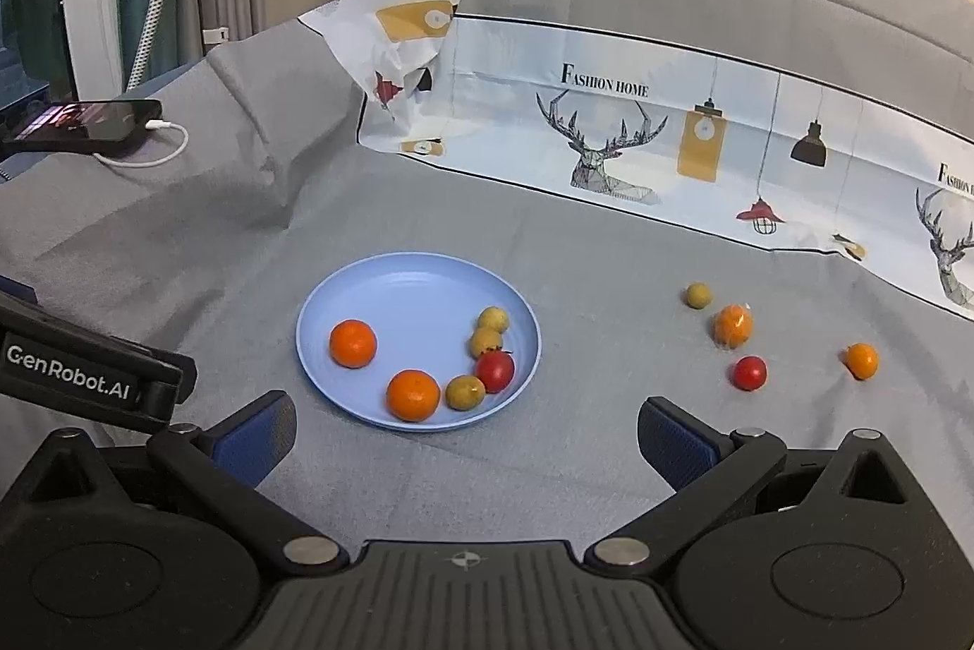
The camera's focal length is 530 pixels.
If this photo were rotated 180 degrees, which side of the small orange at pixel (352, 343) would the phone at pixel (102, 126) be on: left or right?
right
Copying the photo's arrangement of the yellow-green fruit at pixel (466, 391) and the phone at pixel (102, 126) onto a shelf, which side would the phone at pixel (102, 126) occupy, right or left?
left
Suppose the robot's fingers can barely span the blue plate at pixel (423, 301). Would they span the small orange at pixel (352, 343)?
yes
